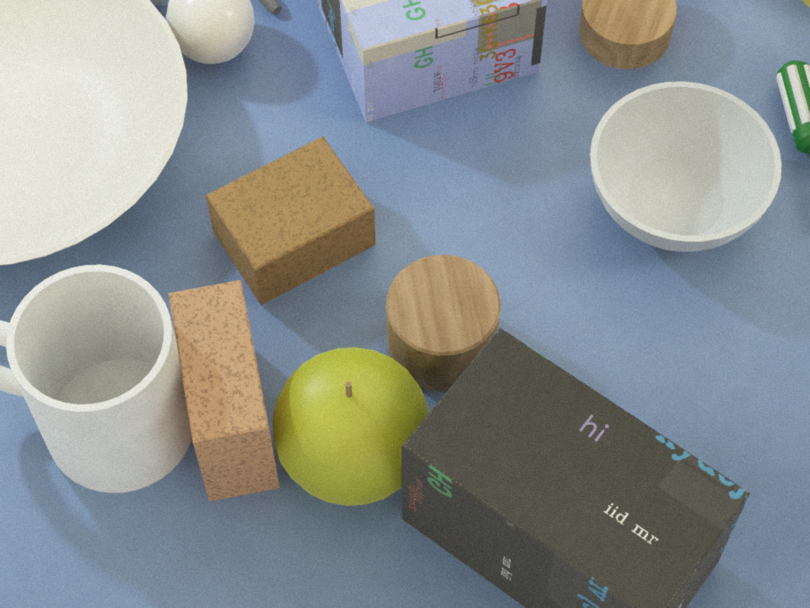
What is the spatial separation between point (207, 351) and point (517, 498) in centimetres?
14.3

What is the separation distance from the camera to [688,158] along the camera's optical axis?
0.814 m

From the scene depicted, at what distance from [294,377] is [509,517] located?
117mm

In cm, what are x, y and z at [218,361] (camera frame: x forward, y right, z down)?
(69.7, -7.6, 2.3)

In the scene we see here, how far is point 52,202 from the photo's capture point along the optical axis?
804 millimetres

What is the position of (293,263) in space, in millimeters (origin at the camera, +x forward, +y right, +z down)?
(767, -50, -18)

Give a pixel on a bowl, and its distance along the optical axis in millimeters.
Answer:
(684,165), 813 millimeters

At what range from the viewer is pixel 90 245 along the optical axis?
0.797 m

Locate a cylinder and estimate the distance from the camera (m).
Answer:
(440, 317), 0.736 m

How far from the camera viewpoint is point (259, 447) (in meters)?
0.698

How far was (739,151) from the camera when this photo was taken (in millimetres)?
801

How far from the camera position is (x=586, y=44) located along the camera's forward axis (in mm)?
846

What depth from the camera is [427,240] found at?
798mm

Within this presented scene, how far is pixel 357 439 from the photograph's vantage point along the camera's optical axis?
688 millimetres

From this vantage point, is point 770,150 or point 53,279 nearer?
point 53,279

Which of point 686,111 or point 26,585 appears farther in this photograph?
point 686,111

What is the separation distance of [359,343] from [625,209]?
14.1 centimetres

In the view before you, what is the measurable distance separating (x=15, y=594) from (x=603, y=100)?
362mm

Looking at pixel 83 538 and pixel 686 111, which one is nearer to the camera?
pixel 83 538
